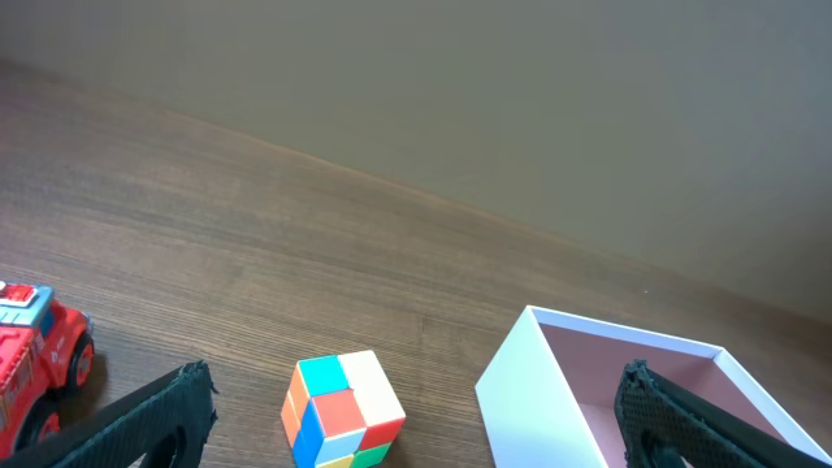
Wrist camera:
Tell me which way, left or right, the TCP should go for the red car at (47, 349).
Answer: Left
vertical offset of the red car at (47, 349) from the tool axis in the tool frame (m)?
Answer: Down by 0.059m
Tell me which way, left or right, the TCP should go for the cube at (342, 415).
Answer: Left
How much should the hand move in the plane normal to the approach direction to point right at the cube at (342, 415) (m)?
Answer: Left by 0.038m, down by 0.105m
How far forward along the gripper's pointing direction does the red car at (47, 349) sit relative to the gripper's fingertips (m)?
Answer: 0.077m
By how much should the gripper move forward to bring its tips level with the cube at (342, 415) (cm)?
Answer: 8.2cm
